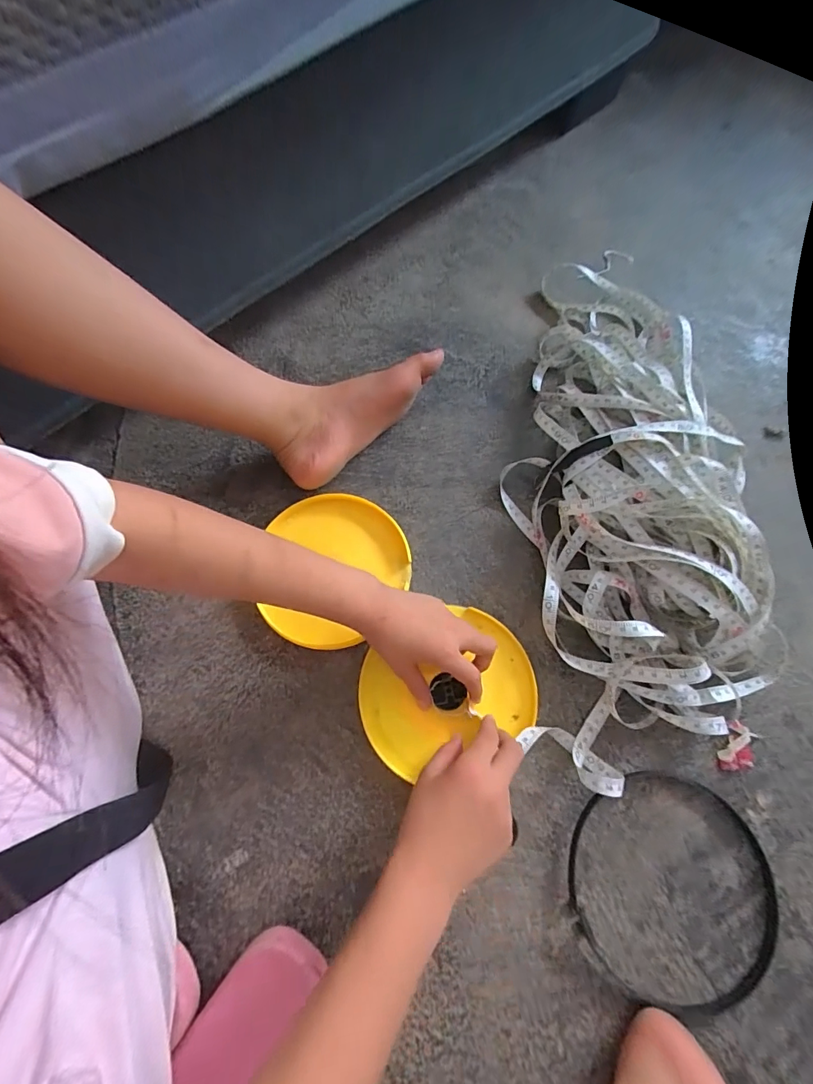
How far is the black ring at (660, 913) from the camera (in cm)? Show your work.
Edges: (675, 775), (677, 1017)
Actual span ~ 18.7 cm
Span in pixels = sqrt((677 - 675)**2 + (1017 - 775)**2) = 242 px
Focal length ~ 420 px
Distance from the camera = focal length * actual span / span in pixels = 420 * 18.7 / 242 = 32.5 cm
